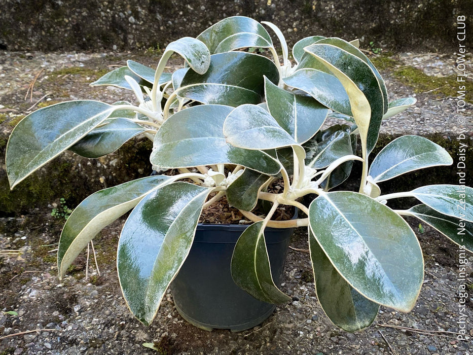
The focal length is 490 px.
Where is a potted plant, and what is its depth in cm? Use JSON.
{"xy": [244, 158], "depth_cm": 54.3}
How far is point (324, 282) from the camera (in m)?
0.54
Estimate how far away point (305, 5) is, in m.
1.10
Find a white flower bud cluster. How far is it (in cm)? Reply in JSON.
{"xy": [220, 178], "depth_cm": 59.5}
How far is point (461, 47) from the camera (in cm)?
110.7
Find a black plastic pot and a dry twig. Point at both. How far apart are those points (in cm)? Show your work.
Black plastic pot: pixel (216, 282), depth ≈ 69.1 cm
Dry twig: pixel (422, 331), depth ≈ 74.3 cm
Difference across the image ≈ 32.1 cm
Depth difference = 74.3 - 69.1 = 5.2 cm
Distance = √(difference across the image² + depth difference²) = √(32.1² + 5.2²) = 32.5 cm
